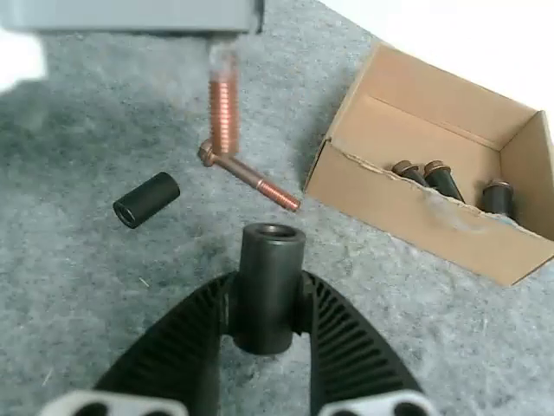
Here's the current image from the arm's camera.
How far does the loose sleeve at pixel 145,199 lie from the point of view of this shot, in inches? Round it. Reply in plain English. From the viewpoint of this photo, the loose sleeve at pixel 145,199 is 9 inches away.
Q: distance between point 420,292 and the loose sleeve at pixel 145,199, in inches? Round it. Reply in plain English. Between point 420,292 and the loose sleeve at pixel 145,199, the distance is 7 inches.
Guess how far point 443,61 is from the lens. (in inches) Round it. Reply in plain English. Point 443,61 lies at roughly 17 inches from the camera.
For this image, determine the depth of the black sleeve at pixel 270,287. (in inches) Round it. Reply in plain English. The black sleeve at pixel 270,287 lies at roughly 4 inches from the camera.
